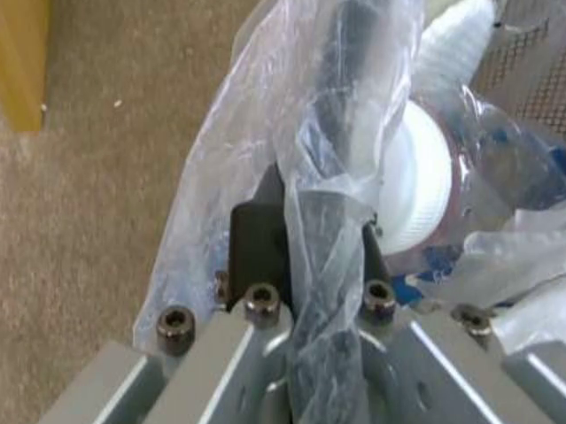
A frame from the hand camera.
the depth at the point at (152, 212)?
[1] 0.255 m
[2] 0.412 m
[2] 0.412 m

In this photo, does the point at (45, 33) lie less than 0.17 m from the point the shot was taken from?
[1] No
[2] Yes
[1] No

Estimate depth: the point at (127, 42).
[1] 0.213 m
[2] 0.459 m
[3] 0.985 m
[2] 0.459 m

